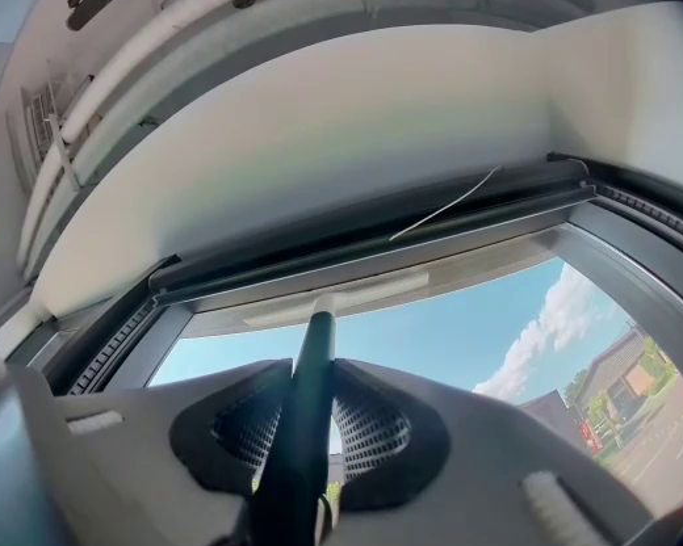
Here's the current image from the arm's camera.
From the camera, how far is the handle? In inches, please. Leave out the unit.

3.8

Give the depth of point [239, 318] relative to the camera. In inches, please. Leave out the unit.

13.1

